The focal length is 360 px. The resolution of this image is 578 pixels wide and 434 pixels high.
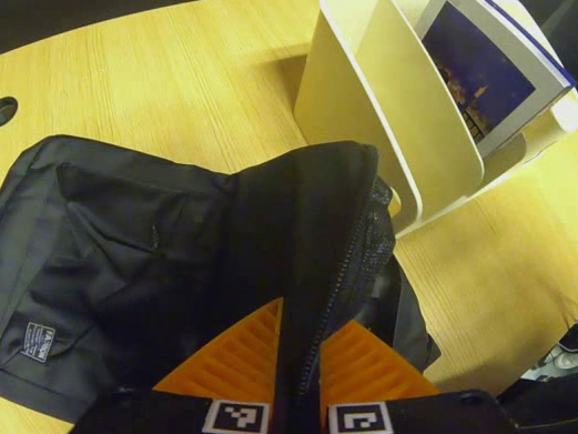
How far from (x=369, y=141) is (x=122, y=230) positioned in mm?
244

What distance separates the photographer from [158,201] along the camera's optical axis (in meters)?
0.311

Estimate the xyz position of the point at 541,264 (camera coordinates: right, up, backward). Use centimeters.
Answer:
(37.0, -9.5, -42.6)

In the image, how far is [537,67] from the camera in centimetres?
21.9

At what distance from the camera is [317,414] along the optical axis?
0.264 ft

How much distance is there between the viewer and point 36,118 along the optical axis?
37.9 cm

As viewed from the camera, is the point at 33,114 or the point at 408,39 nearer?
the point at 408,39

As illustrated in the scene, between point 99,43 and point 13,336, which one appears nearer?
point 13,336

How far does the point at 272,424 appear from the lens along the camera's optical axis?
7.0 cm

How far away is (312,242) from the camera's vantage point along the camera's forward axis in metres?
0.142

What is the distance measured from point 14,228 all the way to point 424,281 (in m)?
0.442

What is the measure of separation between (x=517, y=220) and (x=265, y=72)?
1.448 feet

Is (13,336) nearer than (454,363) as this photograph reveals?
Yes

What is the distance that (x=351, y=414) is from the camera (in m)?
0.072

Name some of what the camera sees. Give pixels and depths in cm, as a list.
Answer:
- schoolbag (103, 261): 29.6 cm

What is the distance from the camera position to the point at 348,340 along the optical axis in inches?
4.55

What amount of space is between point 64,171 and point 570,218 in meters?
0.710

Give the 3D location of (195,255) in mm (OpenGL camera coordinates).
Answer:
(-84, -42, -316)
